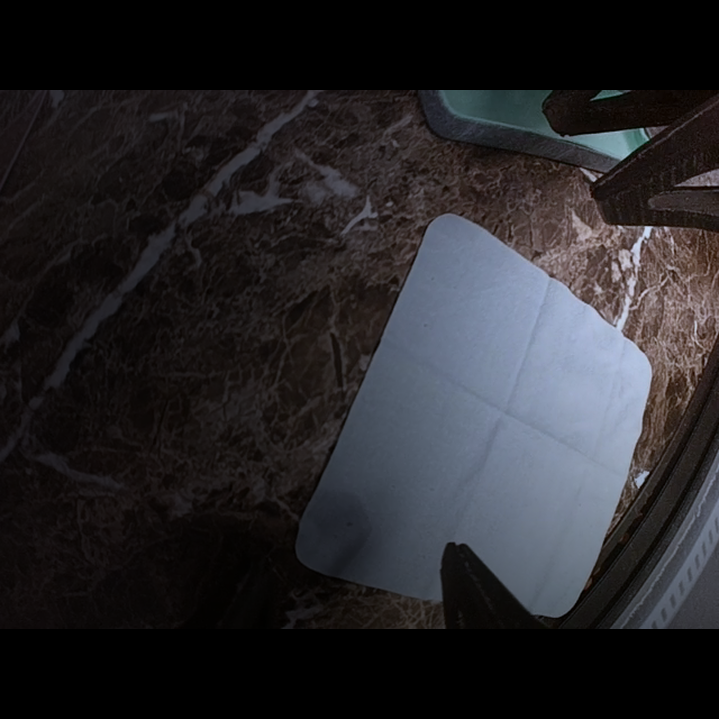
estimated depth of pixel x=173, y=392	108 mm
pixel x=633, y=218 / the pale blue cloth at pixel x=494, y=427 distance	84 mm
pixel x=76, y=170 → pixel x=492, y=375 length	170 mm
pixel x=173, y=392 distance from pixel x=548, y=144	179 mm
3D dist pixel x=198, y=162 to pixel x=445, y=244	93 mm
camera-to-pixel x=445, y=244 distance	132 mm
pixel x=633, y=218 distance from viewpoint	85 mm
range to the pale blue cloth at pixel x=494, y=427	130 mm
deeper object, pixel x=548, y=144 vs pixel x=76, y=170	pixel x=548, y=144
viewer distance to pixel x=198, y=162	114 mm
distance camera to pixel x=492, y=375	132 mm
